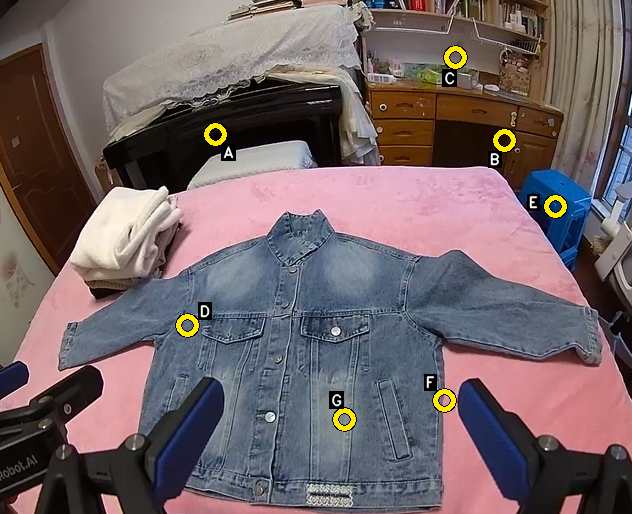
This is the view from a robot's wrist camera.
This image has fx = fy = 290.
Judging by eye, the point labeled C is 1453 millimeters from the camera.
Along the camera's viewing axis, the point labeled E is 920 millimeters out.
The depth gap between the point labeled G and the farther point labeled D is 167 millimeters.
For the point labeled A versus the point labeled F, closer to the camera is the point labeled F.
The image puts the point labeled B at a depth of 1363 millimeters.
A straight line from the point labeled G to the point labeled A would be 1544 millimeters long.
